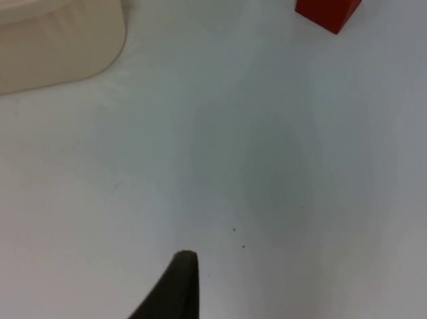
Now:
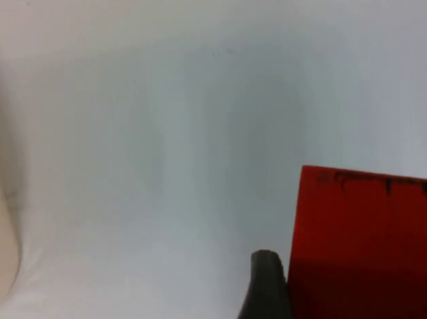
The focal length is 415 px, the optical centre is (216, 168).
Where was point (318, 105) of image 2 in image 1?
out of view
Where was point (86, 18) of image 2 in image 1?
out of view
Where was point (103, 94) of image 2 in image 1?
out of view
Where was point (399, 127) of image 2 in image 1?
out of view
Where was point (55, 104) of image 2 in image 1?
out of view
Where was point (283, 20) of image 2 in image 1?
out of view
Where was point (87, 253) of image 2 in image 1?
[177, 47]
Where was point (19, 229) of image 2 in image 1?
[127, 23]
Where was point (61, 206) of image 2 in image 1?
[162, 12]
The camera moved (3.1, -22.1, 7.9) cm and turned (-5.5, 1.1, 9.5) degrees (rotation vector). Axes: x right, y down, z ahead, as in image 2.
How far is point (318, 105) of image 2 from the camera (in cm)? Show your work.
Same point in image 1: out of view, so can't triangulate
Depth ≈ 33.7 cm
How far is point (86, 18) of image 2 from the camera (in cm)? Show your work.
Same point in image 1: out of view, so can't triangulate
Depth ≈ 35.8 cm
